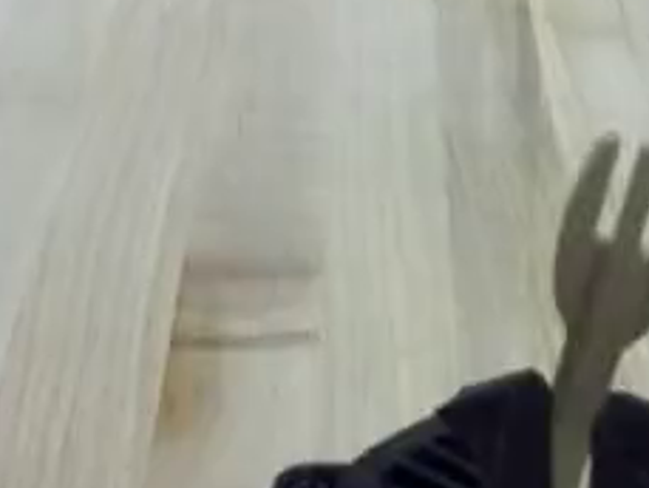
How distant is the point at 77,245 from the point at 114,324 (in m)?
0.04

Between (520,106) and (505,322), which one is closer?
(505,322)

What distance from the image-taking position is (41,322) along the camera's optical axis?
1.155ft

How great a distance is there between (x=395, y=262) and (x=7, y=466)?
13.8 centimetres

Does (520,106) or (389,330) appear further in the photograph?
(520,106)

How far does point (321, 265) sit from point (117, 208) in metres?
0.07

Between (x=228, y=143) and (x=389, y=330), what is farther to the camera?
(x=228, y=143)

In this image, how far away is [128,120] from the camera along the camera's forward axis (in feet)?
1.41

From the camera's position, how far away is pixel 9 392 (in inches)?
13.03

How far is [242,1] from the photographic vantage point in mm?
497

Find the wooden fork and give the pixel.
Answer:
(619,225)

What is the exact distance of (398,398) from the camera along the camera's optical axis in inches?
12.81

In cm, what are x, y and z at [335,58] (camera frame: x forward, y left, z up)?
(46.4, -0.7, 7.9)

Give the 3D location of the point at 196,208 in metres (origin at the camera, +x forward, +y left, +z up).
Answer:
(0.393, 0.043, 0.012)

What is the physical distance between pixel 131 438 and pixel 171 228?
9.1cm

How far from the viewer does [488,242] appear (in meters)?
0.38

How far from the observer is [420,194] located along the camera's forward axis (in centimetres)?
39.9

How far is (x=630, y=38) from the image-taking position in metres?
0.48
